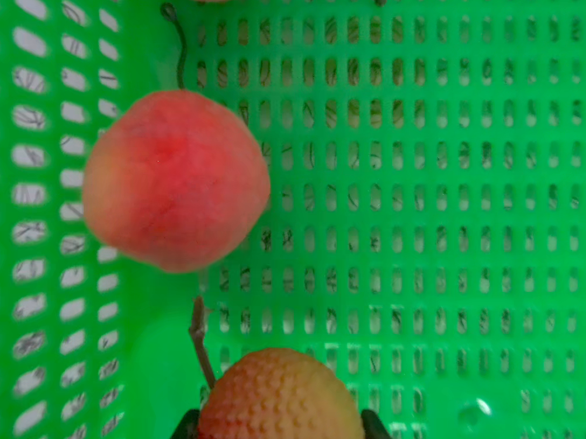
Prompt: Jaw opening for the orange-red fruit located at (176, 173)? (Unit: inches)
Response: ~1.5 in.

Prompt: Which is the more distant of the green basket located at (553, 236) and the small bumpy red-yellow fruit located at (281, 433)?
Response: The green basket.

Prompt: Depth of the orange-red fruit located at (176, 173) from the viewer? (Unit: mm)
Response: ~80 mm.

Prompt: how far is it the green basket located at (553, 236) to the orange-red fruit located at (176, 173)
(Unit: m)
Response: ~0.111 m.

